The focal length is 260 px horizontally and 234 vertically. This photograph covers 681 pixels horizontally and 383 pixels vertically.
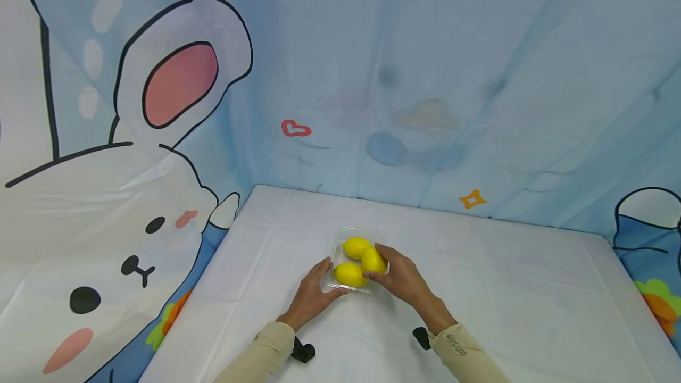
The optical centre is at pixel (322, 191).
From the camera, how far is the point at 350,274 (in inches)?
22.69

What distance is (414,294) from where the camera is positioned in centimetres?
45.8

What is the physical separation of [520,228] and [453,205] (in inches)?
7.98

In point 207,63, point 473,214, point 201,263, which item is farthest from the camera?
point 473,214

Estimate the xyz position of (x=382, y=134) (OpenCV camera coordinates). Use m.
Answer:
(0.132, -0.141, 0.577)

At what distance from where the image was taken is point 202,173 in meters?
0.55

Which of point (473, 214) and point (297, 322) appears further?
point (473, 214)

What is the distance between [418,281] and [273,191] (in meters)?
0.52

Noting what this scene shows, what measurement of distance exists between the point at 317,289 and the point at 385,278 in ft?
0.46

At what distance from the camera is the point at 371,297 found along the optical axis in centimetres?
60.0

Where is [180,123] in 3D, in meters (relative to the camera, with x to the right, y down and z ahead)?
(-0.252, -0.134, 0.463)

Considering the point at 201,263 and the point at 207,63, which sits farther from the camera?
the point at 201,263

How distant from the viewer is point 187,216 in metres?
0.55

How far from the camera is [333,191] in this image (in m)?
0.80

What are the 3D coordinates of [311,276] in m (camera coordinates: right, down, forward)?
(-0.023, 0.195, 0.540)

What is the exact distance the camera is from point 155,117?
0.41 m

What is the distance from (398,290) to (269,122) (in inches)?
19.14

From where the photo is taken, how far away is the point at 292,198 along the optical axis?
81.6 centimetres

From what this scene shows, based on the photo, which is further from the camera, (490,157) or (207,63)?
(490,157)

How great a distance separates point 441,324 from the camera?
408mm

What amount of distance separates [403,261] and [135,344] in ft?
1.67

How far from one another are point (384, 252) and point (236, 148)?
1.495 feet

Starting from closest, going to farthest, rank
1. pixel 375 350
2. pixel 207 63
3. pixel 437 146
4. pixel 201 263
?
1. pixel 207 63
2. pixel 375 350
3. pixel 437 146
4. pixel 201 263
